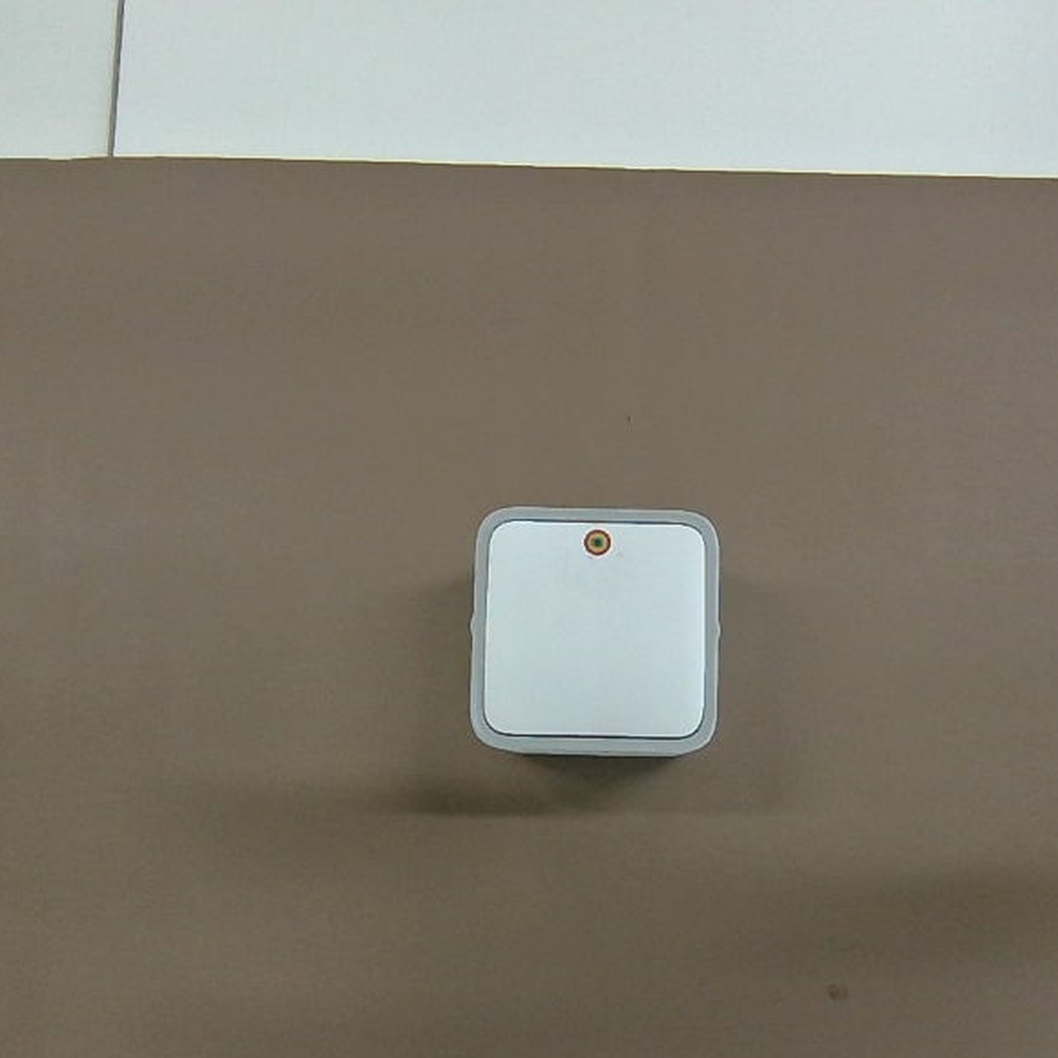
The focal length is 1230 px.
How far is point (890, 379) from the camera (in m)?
0.91
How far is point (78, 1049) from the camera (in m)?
0.83
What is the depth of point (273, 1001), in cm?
84.6
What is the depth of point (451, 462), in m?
0.90
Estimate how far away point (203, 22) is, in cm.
94.8
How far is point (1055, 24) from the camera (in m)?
0.96
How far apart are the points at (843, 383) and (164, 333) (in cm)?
50.2
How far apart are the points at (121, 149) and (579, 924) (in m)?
0.67
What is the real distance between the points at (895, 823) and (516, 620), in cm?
31.1
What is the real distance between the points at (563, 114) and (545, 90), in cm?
2.4
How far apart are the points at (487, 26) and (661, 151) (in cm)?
17.4
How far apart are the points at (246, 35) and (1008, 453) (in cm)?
66.0
